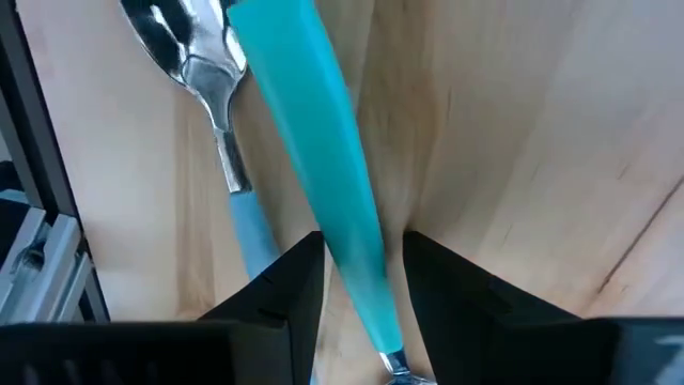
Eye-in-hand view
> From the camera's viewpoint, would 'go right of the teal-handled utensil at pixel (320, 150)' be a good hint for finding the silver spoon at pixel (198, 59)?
no
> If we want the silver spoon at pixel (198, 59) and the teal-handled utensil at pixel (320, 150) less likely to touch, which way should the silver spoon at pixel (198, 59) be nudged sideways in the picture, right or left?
left
